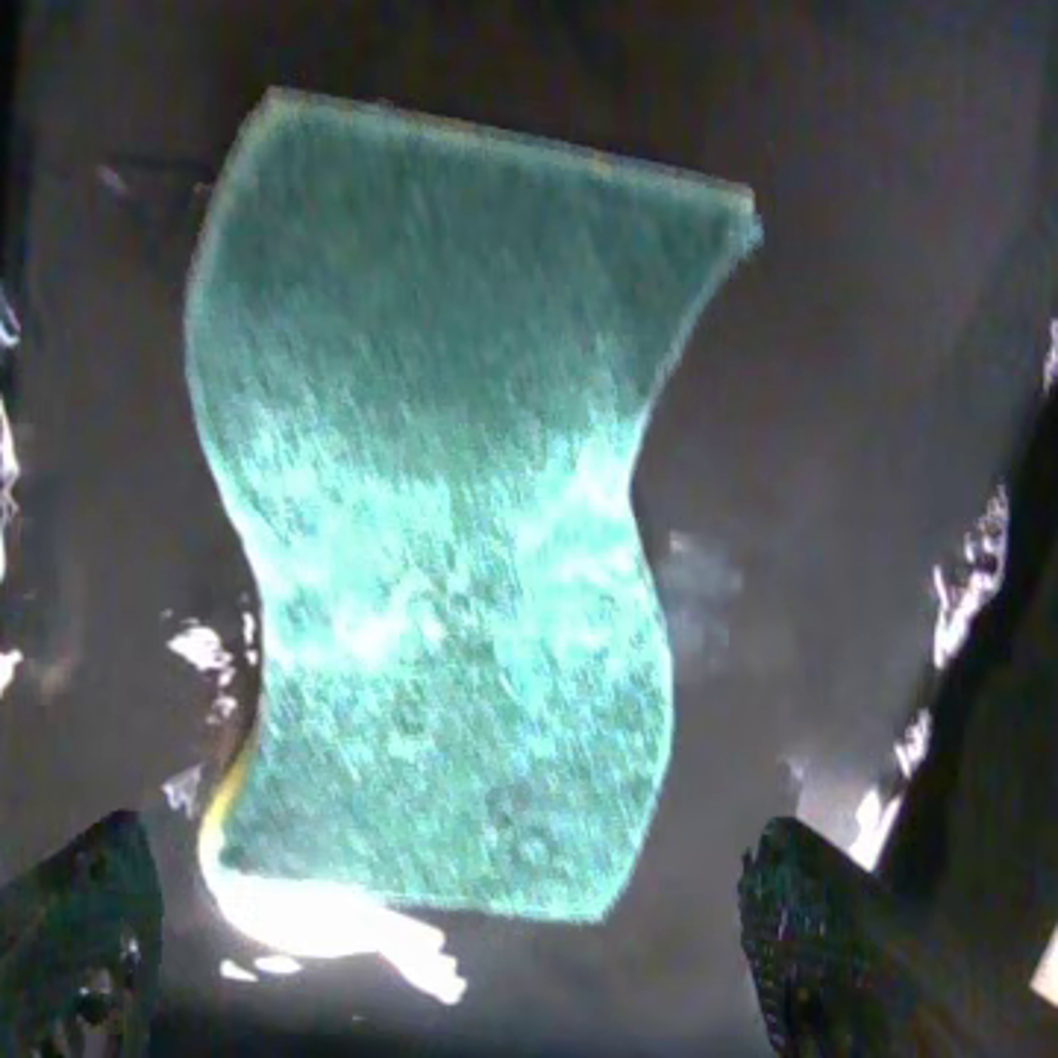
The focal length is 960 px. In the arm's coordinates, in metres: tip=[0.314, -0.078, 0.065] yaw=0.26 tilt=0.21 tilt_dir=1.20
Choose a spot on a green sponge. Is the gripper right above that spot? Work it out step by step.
Green sponge: pixel (456, 274)
Going straight down, the gripper lands at: (405, 661)
Offset right in the image: about 0.007 m
Offset up in the image: about 0.056 m
Image right, in the arm's axes = (cos(yaw), sin(yaw)) = (cos(0.26), sin(0.26)) = (0.966, 0.257)
Image up, in the arm's axes = (-sin(yaw), cos(yaw)) = (-0.257, 0.966)
Move = offset right * image right + offset up * image up = 0.007 * (0.966, 0.257) + 0.056 * (-0.257, 0.966) = (-0.008, 0.056) m
Goal = tip + move = (0.314, -0.078) + (-0.008, 0.056) = (0.306, -0.022) m
Distance to move = sqrt((-0.008)^2 + 0.056^2) = 0.057 m
Lined up (within 0.02 m)? 0.057 >= 0.02, so no
